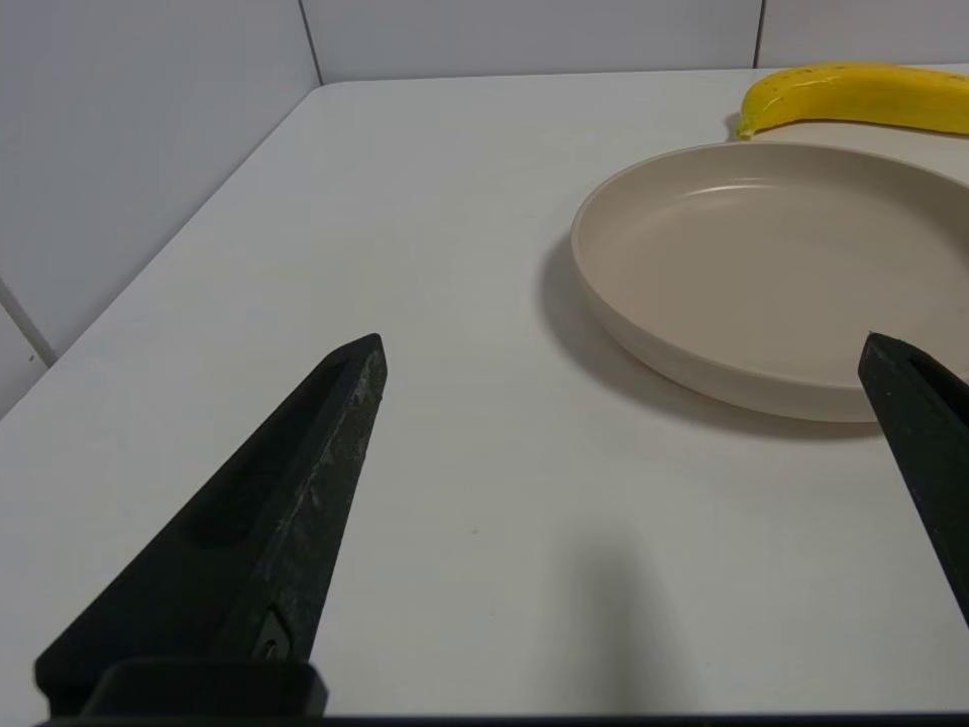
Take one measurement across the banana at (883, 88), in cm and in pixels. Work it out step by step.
Real size ~ 4.2 cm
Edge pixels: (883, 64), (884, 126)
Size in pixels = sqrt((884 - 883)**2 + (126 - 64)**2) = 62 px
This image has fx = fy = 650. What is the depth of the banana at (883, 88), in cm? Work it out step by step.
Depth = focal length * real size / size in pixels = 650 * 4.2 / 62 = 44.0 cm
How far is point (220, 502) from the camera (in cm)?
8.0
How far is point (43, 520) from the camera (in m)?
0.24
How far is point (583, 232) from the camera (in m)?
0.32
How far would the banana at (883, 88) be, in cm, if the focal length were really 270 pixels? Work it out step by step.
Depth = focal length * real size / size in pixels = 270 * 4.2 / 62 = 18.3 cm
